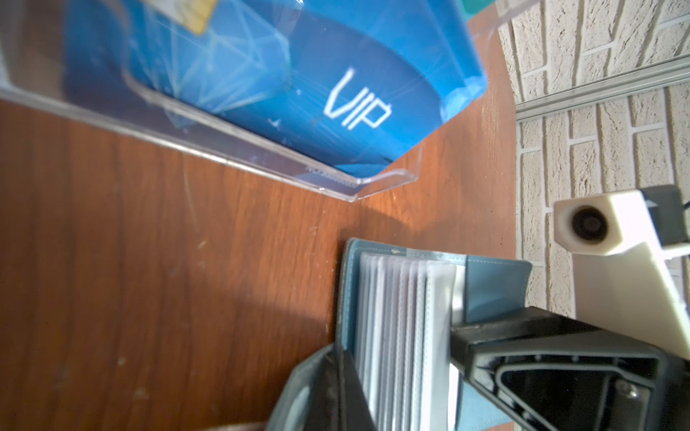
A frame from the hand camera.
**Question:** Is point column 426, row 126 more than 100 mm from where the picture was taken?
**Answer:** No.

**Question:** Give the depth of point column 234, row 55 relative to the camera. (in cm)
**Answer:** Roughly 4.7 cm.

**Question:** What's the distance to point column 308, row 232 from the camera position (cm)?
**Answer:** Roughly 9.2 cm.

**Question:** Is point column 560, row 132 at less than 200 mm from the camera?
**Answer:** No.

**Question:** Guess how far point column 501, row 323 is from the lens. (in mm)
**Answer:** Roughly 139 mm.

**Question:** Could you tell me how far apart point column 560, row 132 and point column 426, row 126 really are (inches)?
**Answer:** Roughly 28.7 in.

